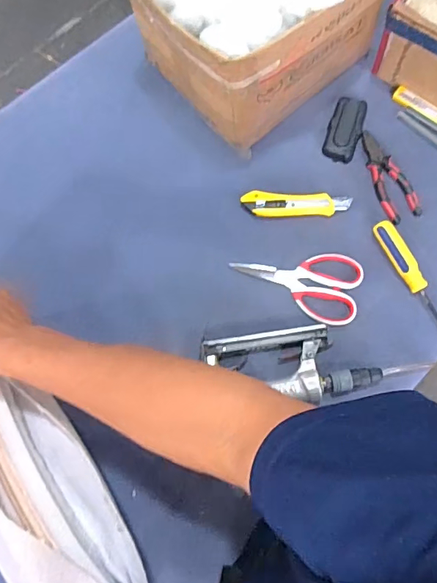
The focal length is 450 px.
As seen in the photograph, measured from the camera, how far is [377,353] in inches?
24.51

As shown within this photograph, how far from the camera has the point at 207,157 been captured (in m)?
0.717

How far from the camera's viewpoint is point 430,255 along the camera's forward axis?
0.646 meters

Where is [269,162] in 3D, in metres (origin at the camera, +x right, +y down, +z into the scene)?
(0.082, -0.201, 0.700)

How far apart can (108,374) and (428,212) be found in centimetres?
53.5

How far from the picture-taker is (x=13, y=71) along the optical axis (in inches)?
67.15

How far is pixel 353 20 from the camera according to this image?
0.605 meters

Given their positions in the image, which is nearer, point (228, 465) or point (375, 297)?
point (228, 465)

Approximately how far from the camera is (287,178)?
2.267 feet

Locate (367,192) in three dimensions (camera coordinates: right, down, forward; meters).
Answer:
(0.231, -0.151, 0.672)

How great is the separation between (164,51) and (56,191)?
0.890 ft

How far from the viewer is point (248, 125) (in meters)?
0.654

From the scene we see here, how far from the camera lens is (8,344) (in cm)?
40.6

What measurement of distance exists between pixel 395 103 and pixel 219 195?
32.9cm

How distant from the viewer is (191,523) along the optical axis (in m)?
0.609

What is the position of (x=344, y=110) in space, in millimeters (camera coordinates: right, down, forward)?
(202, -288, 699)

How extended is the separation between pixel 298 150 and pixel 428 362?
0.376 m

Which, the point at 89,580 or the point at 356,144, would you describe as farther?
the point at 356,144

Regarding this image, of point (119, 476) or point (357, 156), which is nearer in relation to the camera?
point (119, 476)

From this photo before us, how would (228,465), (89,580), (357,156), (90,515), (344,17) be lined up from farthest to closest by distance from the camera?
(357,156), (344,17), (90,515), (89,580), (228,465)

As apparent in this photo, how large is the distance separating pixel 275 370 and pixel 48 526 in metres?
0.309

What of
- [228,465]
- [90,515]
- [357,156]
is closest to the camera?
[228,465]

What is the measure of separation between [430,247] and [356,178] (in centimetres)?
15.3
